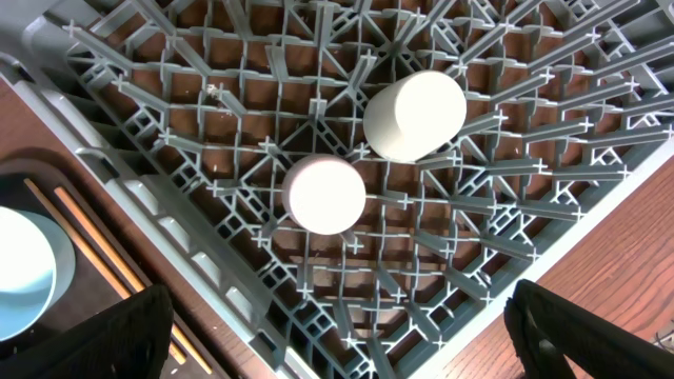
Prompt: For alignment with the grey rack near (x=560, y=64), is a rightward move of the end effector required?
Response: yep

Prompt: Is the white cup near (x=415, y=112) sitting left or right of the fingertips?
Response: Right, that's it.

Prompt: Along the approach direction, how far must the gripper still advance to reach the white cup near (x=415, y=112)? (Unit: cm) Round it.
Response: 19 centimetres in the pointing direction.

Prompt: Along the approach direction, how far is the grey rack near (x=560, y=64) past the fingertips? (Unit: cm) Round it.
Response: About 31 centimetres along the axis.

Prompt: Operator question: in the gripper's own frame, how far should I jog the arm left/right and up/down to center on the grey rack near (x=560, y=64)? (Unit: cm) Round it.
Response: Move 24 centimetres right and 4 centimetres up.

